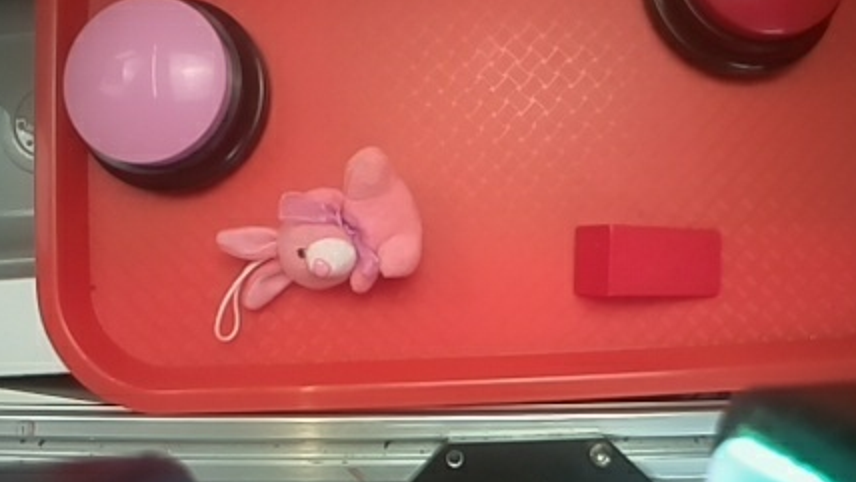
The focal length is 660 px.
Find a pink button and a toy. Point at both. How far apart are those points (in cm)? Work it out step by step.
Pink button: pixel (147, 69), depth ≈ 25.1 cm
Toy: pixel (361, 235), depth ≈ 26.4 cm
Difference across the image ≈ 10.4 cm
Depth difference = 26.4 − 25.1 = 1.3 cm
Straight-line distance = √(difference across the image² + depth difference²) = √(10.4² + 1.3²) = 10.5 cm
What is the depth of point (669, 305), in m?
0.292
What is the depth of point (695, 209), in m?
0.295
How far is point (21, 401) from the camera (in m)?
0.278
